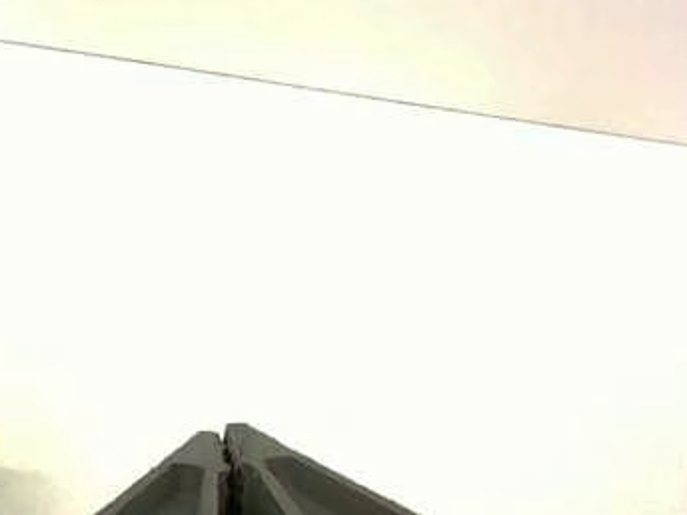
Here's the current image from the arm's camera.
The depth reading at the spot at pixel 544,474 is 481 mm.
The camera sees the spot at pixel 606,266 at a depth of 581 mm.
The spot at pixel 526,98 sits 645 mm from the camera.
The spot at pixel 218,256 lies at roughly 542 mm from the camera.
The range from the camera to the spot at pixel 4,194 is 549 mm.
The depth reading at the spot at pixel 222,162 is 594 mm.
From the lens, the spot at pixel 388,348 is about 517 mm away.
